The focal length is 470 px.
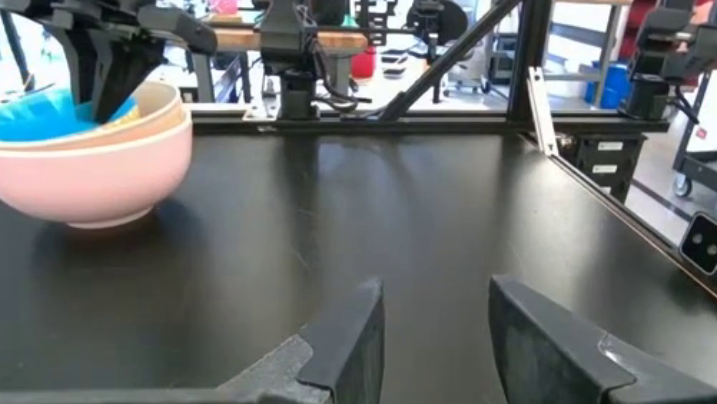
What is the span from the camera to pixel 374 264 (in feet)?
1.339

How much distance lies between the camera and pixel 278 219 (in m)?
0.482

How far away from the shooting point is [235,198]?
1.739ft

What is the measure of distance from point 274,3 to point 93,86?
1.047 ft

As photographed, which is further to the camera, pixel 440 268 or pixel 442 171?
pixel 442 171

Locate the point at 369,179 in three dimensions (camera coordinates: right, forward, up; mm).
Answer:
(15, 588, 27)

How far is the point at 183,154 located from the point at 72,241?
126mm

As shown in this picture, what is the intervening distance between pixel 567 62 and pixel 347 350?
390.0 cm

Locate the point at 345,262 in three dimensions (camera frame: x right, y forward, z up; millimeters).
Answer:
(-11, 411, -54)

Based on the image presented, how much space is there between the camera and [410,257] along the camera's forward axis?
41.9cm

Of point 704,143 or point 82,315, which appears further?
point 704,143

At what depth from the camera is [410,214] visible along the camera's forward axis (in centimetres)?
50.0

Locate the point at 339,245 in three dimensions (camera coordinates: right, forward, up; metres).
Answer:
(-0.017, 0.437, -0.041)

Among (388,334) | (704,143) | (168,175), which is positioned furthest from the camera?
(704,143)

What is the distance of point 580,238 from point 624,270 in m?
0.061

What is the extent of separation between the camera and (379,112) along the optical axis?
73.8 cm

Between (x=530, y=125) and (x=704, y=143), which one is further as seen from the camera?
(x=704, y=143)

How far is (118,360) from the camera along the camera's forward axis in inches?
11.99

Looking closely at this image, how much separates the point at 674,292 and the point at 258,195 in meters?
0.424

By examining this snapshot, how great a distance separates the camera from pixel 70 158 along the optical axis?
37.9 centimetres

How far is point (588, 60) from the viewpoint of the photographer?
3.322 meters

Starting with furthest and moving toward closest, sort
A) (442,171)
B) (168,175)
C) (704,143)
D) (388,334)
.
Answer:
1. (704,143)
2. (442,171)
3. (168,175)
4. (388,334)

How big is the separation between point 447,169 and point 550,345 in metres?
0.566
